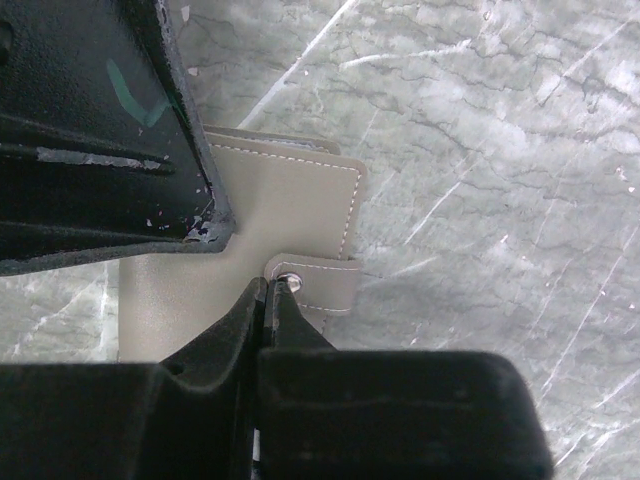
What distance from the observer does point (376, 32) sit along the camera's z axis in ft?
0.49

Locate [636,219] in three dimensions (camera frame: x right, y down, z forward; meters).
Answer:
(0.133, -0.009, 0.193)

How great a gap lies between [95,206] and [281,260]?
0.224 ft

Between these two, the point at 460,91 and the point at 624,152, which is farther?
the point at 624,152

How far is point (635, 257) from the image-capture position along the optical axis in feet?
0.65

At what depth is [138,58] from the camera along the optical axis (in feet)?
0.28

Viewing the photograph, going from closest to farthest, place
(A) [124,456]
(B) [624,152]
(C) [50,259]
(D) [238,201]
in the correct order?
(A) [124,456]
(C) [50,259]
(D) [238,201]
(B) [624,152]

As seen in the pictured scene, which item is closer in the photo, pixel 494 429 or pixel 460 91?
pixel 494 429

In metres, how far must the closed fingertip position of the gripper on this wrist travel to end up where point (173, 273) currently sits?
0.04

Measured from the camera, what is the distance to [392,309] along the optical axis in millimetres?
184

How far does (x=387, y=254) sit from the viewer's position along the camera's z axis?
17.6cm

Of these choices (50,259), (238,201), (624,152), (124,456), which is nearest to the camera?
(124,456)

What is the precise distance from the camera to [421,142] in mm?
164

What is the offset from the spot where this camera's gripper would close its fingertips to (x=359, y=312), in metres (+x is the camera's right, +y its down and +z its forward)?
(0.033, 0.012, 0.034)

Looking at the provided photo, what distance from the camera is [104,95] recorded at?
0.08m

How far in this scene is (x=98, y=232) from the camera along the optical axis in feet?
0.32

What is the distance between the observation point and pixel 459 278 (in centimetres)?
18.6

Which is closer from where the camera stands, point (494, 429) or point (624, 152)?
point (494, 429)

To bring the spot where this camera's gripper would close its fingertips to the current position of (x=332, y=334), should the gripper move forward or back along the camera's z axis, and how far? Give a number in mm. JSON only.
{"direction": "forward", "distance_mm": 35}

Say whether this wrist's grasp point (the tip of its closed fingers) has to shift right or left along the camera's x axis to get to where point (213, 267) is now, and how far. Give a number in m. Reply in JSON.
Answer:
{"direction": "left", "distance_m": 0.020}

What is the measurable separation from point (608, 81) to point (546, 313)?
0.10m

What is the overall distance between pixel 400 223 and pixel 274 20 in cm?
8.6

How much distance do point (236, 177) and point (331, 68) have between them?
5.0cm

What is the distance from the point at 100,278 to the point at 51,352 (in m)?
0.04

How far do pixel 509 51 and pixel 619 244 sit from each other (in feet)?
0.32

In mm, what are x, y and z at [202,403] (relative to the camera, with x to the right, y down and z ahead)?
(-13, 18, 46)

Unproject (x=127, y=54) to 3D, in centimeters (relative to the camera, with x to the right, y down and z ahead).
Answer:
(-3.9, -3.7, 8.4)
